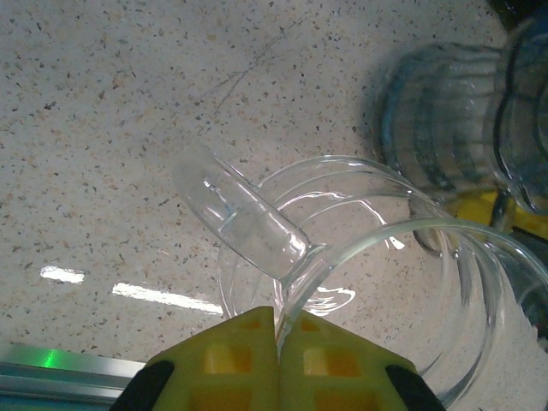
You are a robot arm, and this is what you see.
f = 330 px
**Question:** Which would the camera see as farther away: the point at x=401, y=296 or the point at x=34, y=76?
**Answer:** Checking the point at x=401, y=296 against the point at x=34, y=76, the farther from the camera turns out to be the point at x=401, y=296.

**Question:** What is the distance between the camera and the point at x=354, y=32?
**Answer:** From the viewpoint of this photo, the point at x=354, y=32 is 8.7 in away.

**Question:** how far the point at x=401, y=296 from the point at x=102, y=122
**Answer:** The real-world distance between the point at x=401, y=296 and the point at x=102, y=122 is approximately 9.2 in.

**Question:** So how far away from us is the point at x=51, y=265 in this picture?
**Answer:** The range from the camera to the point at x=51, y=265 is 7.4 in.

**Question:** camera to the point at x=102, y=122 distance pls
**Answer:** From the lens, the point at x=102, y=122 is about 7.3 in away.

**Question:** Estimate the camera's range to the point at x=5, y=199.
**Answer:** From the look of it, the point at x=5, y=199 is 6.9 in from the camera.

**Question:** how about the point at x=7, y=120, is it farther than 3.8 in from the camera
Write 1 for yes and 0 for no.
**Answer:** 1

